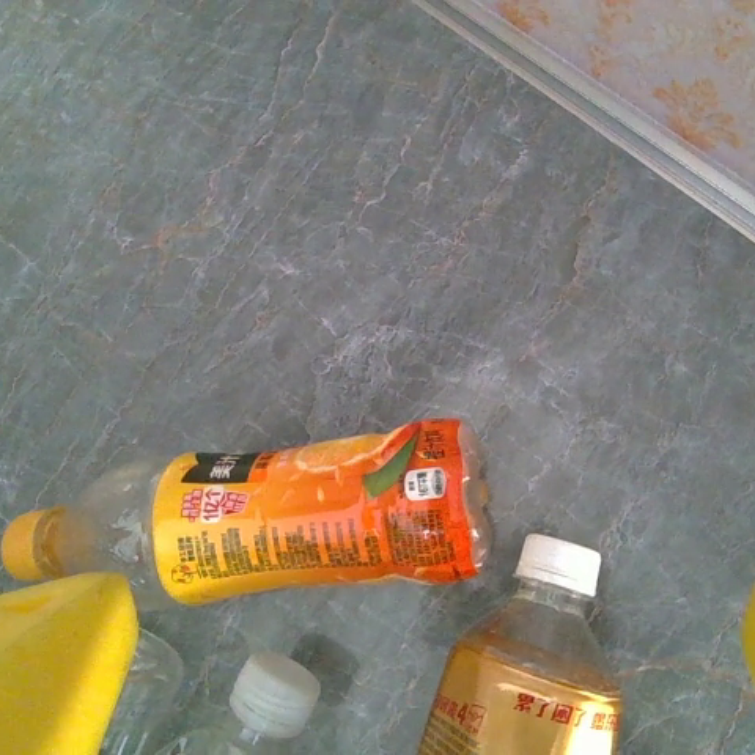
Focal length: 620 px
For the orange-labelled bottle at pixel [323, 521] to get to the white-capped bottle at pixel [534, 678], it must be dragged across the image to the right.
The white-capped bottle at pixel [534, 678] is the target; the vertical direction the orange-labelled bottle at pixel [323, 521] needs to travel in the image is down.
